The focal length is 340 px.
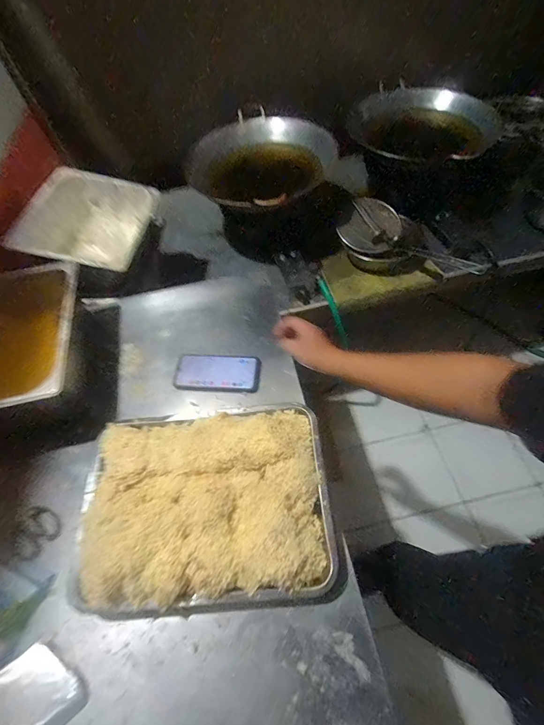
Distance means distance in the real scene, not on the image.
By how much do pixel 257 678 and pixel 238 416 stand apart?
0.352 m

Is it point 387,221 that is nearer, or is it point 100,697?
point 100,697

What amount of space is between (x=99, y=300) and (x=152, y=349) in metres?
0.231

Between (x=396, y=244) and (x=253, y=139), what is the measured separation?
61.2 cm

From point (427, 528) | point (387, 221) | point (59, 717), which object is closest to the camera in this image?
point (59, 717)

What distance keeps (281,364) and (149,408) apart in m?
0.277

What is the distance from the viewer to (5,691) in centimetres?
43.5

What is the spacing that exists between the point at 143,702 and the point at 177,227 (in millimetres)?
1162

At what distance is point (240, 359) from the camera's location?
0.701 meters

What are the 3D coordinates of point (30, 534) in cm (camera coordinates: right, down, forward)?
(-39.4, 28.0, 55.3)

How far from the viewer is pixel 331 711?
425 millimetres

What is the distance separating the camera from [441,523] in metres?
1.234

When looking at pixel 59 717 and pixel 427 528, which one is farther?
pixel 427 528

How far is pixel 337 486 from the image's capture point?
131.6 cm

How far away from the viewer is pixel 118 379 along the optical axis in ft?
2.330

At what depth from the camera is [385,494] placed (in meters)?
1.299

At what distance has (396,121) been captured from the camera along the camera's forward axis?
0.878 meters

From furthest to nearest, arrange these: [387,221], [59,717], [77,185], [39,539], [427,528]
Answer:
[427,528]
[387,221]
[77,185]
[39,539]
[59,717]

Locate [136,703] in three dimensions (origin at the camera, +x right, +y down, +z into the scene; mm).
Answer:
(-176, 444, 441)

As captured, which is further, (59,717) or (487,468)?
(487,468)

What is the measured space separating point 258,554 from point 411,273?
0.891 meters

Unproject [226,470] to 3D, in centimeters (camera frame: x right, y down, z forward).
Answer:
(-6.8, 16.3, 51.2)

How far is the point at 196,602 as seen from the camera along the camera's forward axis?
0.456 m
